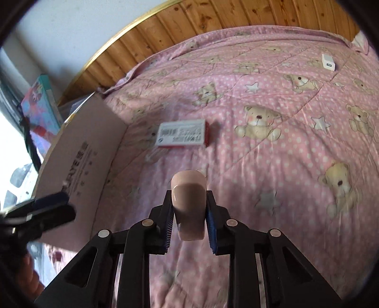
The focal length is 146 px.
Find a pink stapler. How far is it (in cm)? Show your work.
Position in the image: (188, 201)
Endpoints: (172, 205), (206, 205)
Size in pixels = 206 − 172 = 34 px
Physical size ≈ 2.3 cm
Depth = focal length × physical size ÷ size in pixels = 146 × 2.3 ÷ 34 = 9.9 cm
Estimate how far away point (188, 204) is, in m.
0.096
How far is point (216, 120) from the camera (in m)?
0.204
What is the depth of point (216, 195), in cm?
15.0
